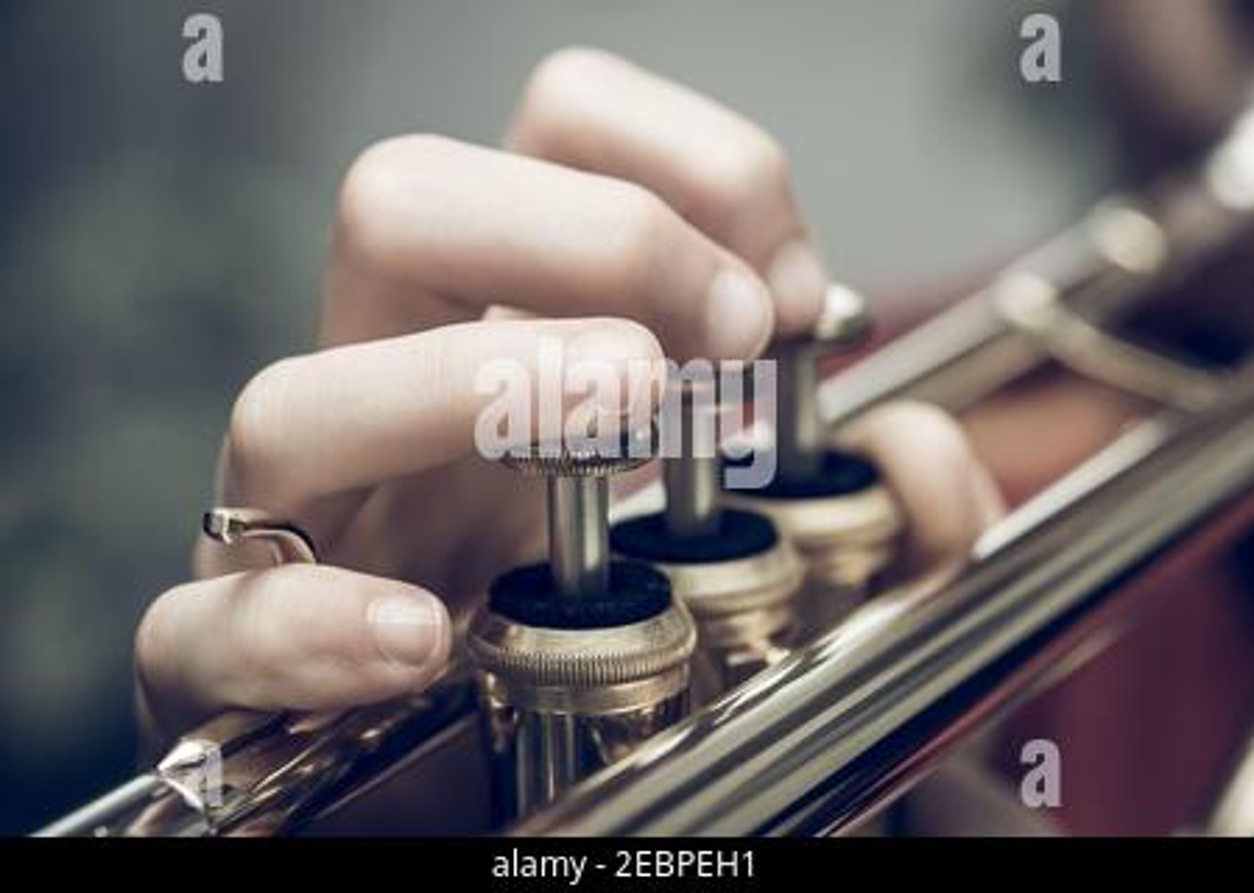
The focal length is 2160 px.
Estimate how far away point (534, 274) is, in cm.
22.9
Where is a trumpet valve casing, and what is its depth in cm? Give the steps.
Pixel: (576, 676)
Endpoints: (495, 810), (663, 576)
Size in the image = √((663 − 495)² + (810 − 576)²) = 288 px
True size ≈ 2.8 cm
Distance = focal length × true size / size in the image = 2160 × 2.8 / 288 = 21.0 cm
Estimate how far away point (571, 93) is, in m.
0.26
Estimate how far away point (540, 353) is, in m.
0.20
